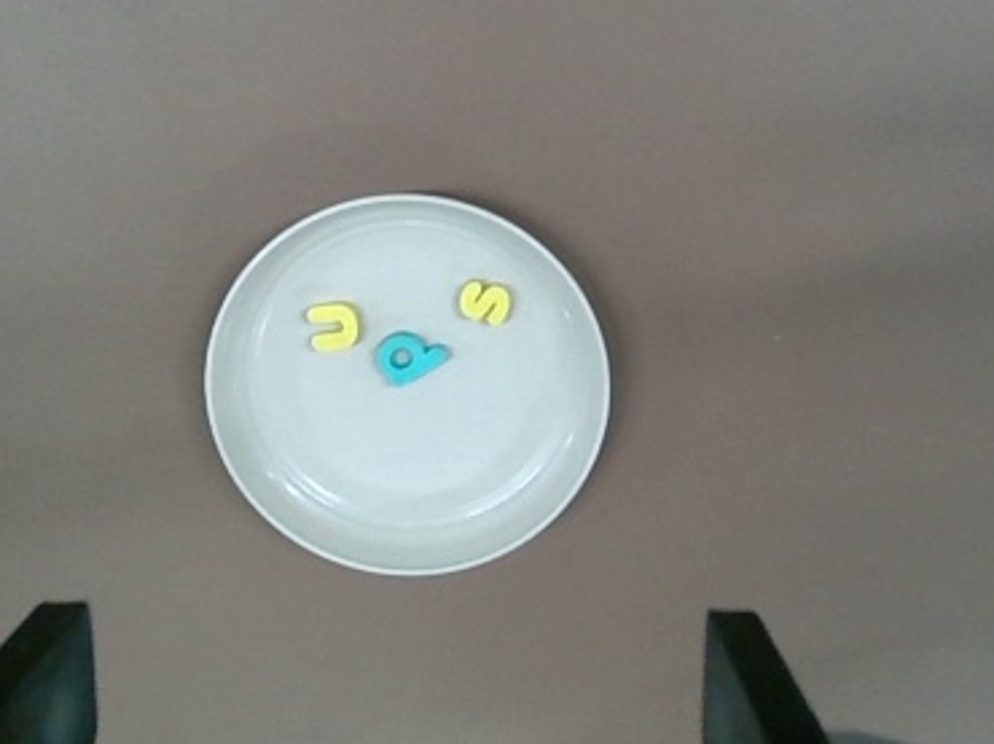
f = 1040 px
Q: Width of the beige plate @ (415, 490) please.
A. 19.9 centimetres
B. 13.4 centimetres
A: A. 19.9 centimetres
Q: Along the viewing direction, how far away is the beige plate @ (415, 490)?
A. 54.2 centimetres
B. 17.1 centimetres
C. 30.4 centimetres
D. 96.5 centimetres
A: A. 54.2 centimetres
